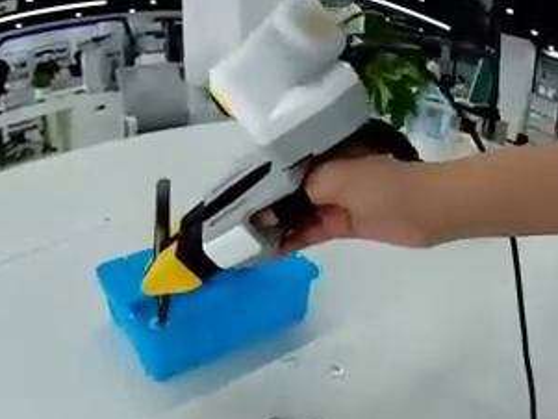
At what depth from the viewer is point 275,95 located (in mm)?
192

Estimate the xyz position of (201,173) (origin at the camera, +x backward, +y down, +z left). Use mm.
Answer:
(-754, -73, 148)

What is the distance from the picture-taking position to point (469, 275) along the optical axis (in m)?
0.462

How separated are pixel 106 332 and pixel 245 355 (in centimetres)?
13.3

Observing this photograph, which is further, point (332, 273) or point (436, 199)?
point (332, 273)

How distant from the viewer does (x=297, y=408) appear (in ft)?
0.846

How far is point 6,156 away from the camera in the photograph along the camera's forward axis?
3.823m

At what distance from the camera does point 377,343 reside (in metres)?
0.330

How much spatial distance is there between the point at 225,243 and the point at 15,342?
0.254m

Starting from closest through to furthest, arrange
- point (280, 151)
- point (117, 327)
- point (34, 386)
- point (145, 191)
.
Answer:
point (280, 151), point (34, 386), point (117, 327), point (145, 191)

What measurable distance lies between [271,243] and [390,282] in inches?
9.69

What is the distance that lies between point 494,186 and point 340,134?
9.1 cm

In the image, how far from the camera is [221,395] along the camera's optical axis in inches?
10.41

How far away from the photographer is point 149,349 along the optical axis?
25.6 centimetres

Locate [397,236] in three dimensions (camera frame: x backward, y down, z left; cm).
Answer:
(-22.6, 1.3, -7.0)

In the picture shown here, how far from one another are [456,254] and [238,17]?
2908 mm

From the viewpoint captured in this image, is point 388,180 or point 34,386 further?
point 34,386

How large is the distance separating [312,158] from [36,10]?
5951 millimetres

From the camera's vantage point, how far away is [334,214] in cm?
23.2

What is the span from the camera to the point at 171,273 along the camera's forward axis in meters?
0.237

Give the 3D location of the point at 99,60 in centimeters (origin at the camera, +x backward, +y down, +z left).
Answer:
(-275.5, -128.1, 134.4)

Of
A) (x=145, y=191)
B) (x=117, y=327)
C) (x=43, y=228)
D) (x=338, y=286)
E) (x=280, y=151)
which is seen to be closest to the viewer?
(x=280, y=151)
